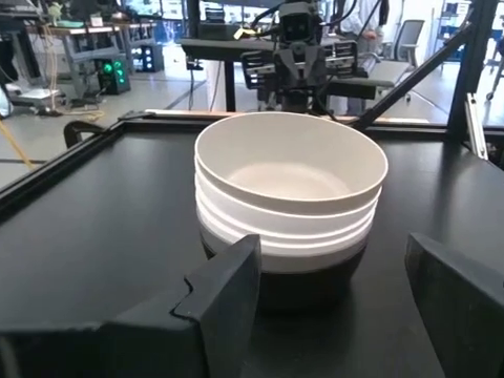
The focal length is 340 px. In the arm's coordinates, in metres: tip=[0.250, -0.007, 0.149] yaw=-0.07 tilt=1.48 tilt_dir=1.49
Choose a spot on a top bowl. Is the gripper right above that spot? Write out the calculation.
Top bowl: at (292, 158)
Going straight down, the gripper lands: below the image
Error right in the image ≈ -0.021 m
Error up in the image ≈ 0.250 m
Image right, in the arm's axes = (cos(yaw), sin(yaw)) = (cos(-0.07), sin(-0.07)) = (0.998, -0.070)
Image up, in the arm's axes = (-sin(yaw), cos(yaw)) = (0.070, 0.998)
Move = error right * image right + error up * image up = -0.021 * (0.998, -0.070) + 0.250 * (0.070, 0.998) = (-0.003, 0.251) m
Goal = tip + move = (0.250, -0.007) + (-0.003, 0.251) = (0.247, 0.244) m
Length of the move = sqrt((-0.003)^2 + 0.251^2) = 0.251 m
Lined up (within 0.02 m)? 0.251 >= 0.02, so no
